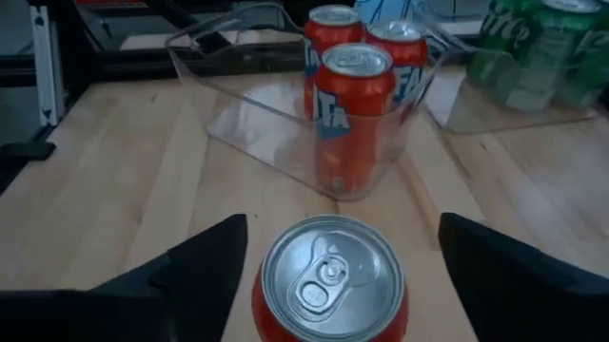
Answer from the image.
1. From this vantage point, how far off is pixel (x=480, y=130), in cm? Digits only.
38.2
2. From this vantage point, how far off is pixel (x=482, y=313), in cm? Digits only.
8.0
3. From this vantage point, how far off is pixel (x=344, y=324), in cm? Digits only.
10.5
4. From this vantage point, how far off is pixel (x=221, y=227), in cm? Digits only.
9.2
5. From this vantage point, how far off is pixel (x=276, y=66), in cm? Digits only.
49.4
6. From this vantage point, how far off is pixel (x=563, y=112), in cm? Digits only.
40.3
